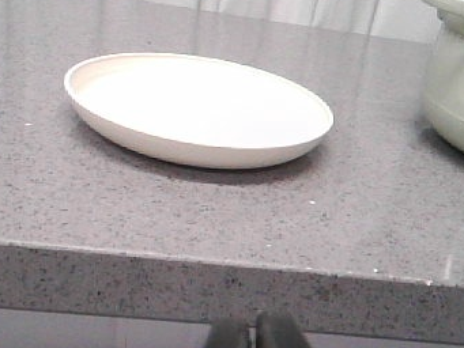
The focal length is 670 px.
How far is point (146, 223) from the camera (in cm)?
36.9
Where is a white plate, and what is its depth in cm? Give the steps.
Pixel: (196, 110)
Edges: (68, 92), (328, 129)
Span in the image = √((328 - 68)² + (129 - 92)²) = 263 px
Actual span ≈ 18.7 cm
Distance = focal length · actual span / span in the image = 670 · 18.7 / 263 = 47.6 cm
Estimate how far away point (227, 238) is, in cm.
36.8
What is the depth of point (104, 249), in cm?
33.9
